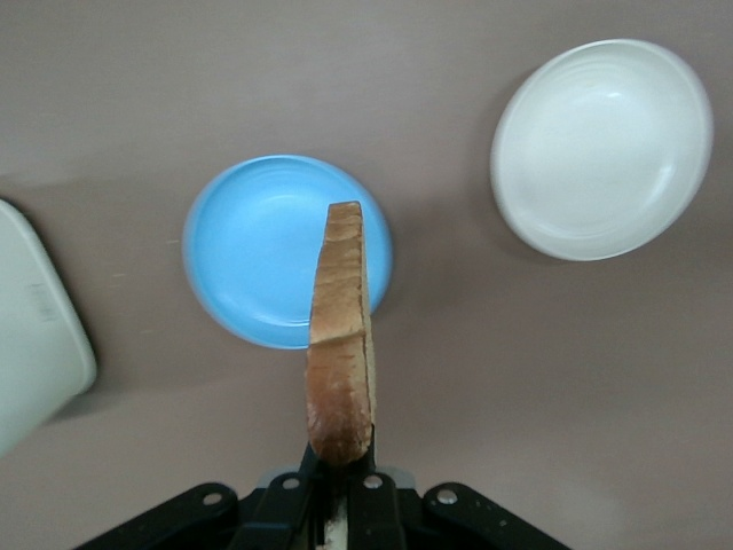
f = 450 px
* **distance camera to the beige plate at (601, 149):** 43.1 cm
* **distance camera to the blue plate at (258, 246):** 45.9 cm
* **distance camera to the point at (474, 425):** 53.5 cm
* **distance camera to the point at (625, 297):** 48.4 cm
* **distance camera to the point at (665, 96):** 40.9 cm
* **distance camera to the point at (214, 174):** 44.1 cm
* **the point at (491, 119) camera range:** 42.6 cm
